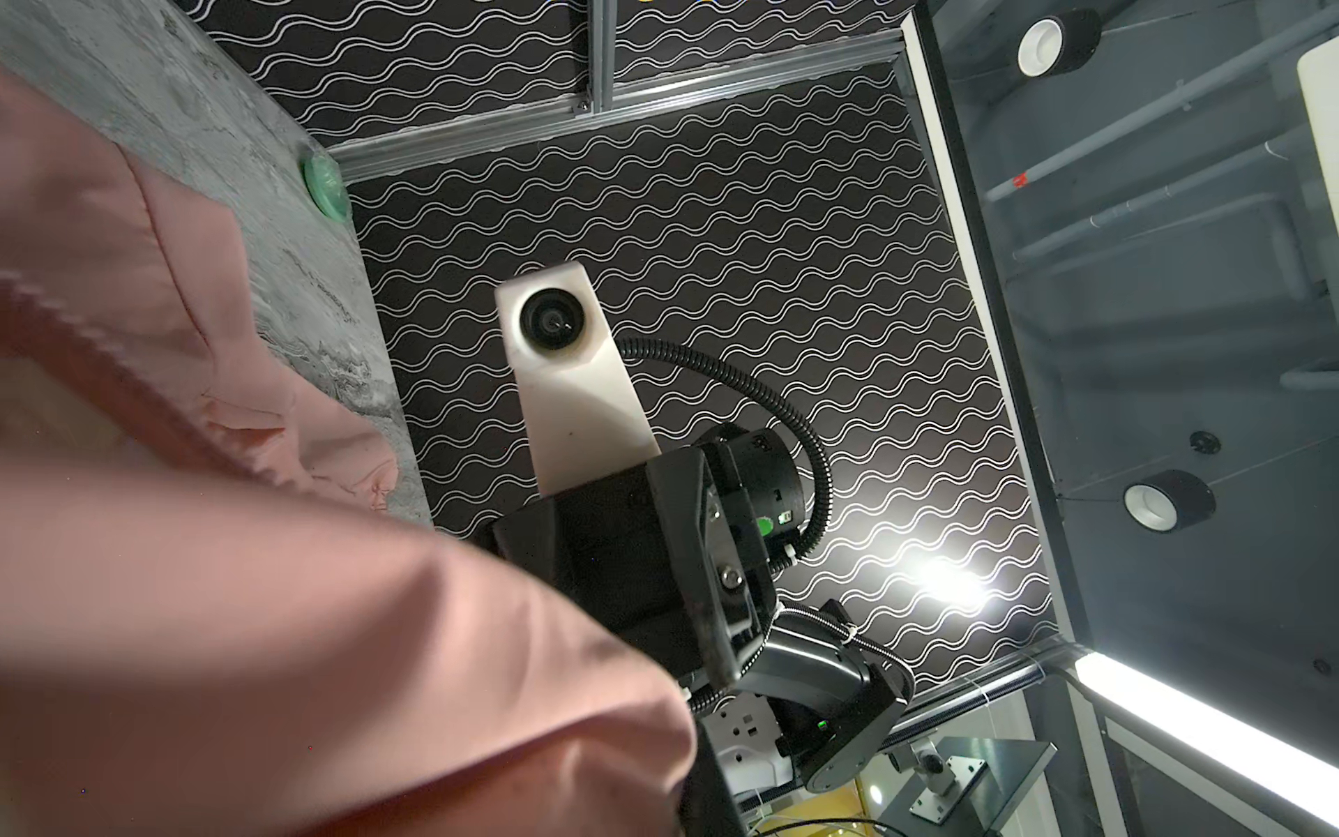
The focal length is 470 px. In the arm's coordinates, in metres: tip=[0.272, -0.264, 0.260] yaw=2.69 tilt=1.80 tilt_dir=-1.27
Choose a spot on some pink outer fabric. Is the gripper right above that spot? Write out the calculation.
Pink outer fabric: at (127, 248)
Going straight down, the gripper lands: left of the picture
Gap right in the picture ≈ -0.233 m, after correcting for the viewing angle (in raw pixels, the point is right of the landing spot)
Gap up in the picture ≈ 0.091 m
Picture right, in the arm's axes = (cos(yaw), sin(yaw)) = (cos(2.69), sin(2.69)) = (-0.900, 0.436)
Picture up, in the arm's axes = (-sin(yaw), cos(yaw)) = (-0.436, -0.900)
Move = gap right × picture right + gap up × picture up = -0.233 × (-0.900, 0.436) + 0.091 × (-0.436, -0.900) = (0.170, -0.183) m
Goal = tip + move = (0.272, -0.264) + (0.170, -0.183) = (0.442, -0.447) m
Distance to move = √(0.170² + (-0.183)²) = 0.250 m
Lined up (within 0.02 m)? 0.250 ≥ 0.02, so no
